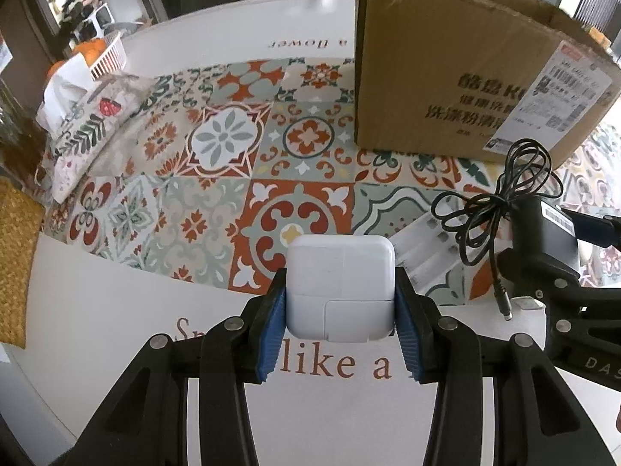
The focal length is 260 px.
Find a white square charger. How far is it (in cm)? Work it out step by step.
Pixel: (340, 291)
Opposite edges: (286, 288), (394, 289)
Size in the image = sqrt((394 - 286)^2 + (289 - 288)^2) = 108 px
Real size: about 4.3 cm
Distance from the camera = focal length * real size / size in the image = 260 * 4.3 / 108 = 10.4 cm
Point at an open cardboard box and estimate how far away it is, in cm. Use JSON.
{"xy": [463, 75], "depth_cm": 14.7}
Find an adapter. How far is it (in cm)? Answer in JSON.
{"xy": [547, 234], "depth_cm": 11.5}
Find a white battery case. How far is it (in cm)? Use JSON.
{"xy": [424, 256], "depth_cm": 18.7}
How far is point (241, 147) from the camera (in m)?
0.246
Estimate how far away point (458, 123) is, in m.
0.188
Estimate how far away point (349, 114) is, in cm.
26.1
